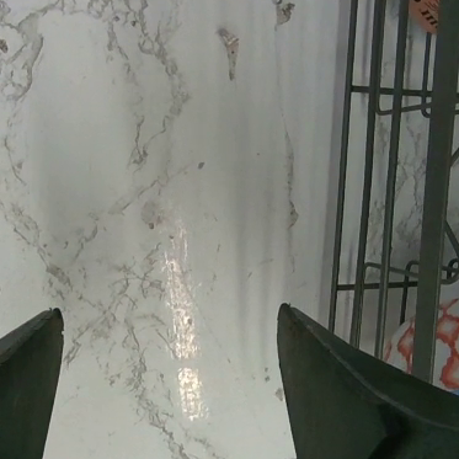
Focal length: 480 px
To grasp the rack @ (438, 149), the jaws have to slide right.
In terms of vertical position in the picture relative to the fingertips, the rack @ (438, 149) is further up.
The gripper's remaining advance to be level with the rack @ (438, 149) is 6.2 centimetres.
